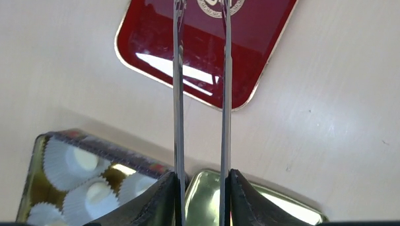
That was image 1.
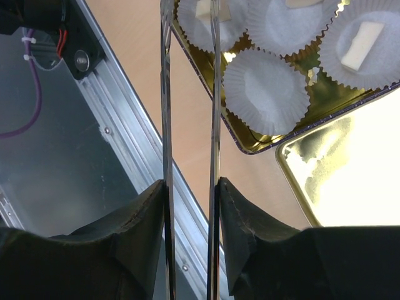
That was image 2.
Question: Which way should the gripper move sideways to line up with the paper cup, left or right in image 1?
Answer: Left

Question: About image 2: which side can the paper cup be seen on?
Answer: Right

